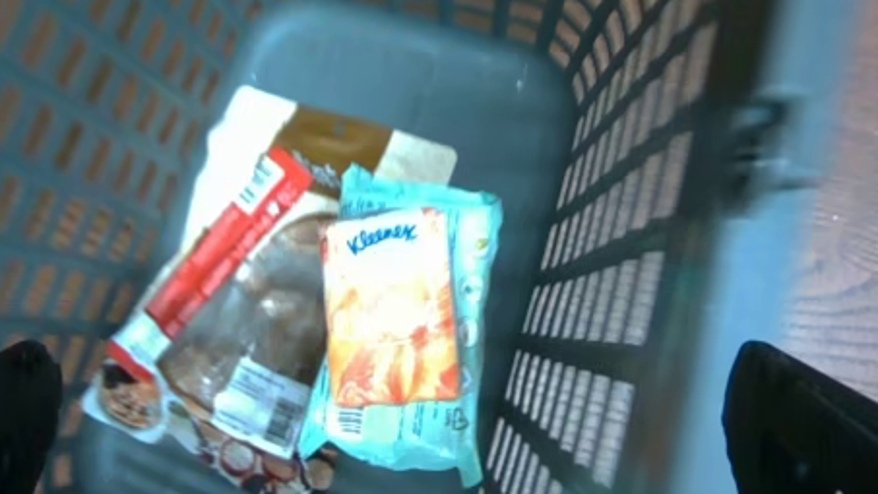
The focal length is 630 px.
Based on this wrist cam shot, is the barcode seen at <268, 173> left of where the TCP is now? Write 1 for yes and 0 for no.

1

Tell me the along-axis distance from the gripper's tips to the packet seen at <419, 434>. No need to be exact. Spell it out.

eleven centimetres

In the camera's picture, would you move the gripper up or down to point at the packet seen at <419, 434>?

down

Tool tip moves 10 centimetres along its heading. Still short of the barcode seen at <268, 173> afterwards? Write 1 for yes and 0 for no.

1

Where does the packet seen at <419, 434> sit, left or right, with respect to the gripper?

right

